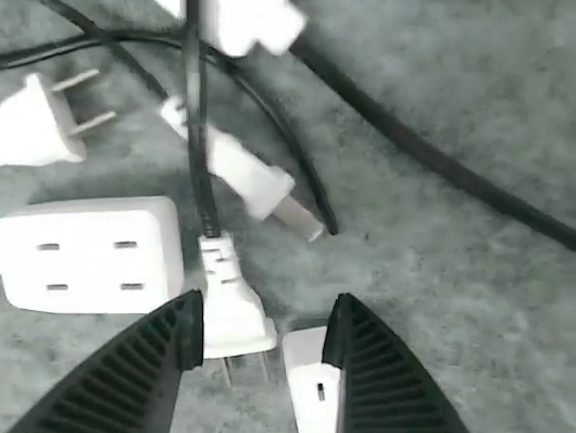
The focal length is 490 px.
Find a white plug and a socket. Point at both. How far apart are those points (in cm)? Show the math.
White plug: at (234, 307), depth ≈ 15.7 cm
Socket: at (87, 254), depth ≈ 14.2 cm
Difference across the image ≈ 4.6 cm
Depth difference = 15.7 - 14.2 = 1.5 cm
Distance = sqrt(difference across the image^2 + depth difference^2) = sqrt(4.6^2 + 1.5^2) = 4.8 cm
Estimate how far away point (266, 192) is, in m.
0.15
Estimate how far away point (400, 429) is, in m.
0.09
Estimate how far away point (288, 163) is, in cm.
15.2
